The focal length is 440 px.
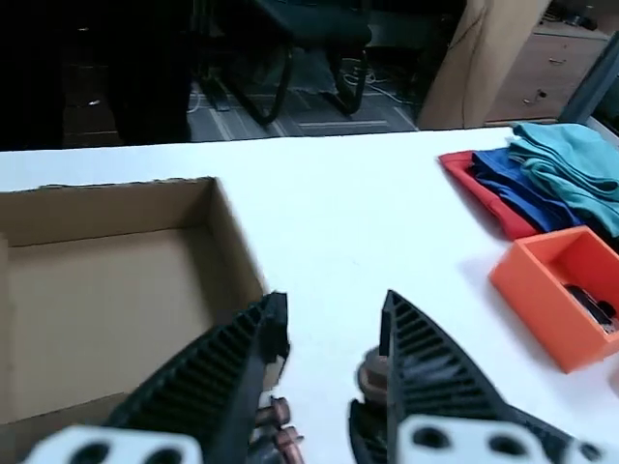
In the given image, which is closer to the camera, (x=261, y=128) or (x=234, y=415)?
(x=234, y=415)

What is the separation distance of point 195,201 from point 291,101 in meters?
1.649

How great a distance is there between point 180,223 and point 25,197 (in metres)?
0.107

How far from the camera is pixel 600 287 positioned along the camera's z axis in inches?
16.15

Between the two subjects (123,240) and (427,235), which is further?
(427,235)

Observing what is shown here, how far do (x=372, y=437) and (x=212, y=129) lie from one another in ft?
5.199

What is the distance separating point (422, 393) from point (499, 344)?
12.28 inches

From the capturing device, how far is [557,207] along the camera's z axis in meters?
0.438

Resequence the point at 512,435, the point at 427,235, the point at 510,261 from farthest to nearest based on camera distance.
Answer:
the point at 427,235 > the point at 510,261 > the point at 512,435

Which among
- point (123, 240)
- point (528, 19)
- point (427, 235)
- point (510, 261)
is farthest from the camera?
point (528, 19)

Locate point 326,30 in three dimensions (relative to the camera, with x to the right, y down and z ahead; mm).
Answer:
(58, -701, 1531)

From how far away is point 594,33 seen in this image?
1608 millimetres

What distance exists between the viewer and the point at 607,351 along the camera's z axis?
34.8cm

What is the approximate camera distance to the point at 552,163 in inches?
18.05

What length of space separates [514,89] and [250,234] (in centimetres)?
162.0

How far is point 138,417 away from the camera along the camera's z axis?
0.081m

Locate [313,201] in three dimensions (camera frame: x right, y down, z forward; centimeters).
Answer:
(0.4, -2.9, 42.5)

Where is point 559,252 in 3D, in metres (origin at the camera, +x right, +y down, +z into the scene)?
(0.243, 0.021, 0.426)

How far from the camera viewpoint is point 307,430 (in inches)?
10.67

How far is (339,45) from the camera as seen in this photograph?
1.609 meters

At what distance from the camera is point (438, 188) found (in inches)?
19.37

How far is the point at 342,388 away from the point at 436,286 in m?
0.138

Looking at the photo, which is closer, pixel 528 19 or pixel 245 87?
pixel 528 19
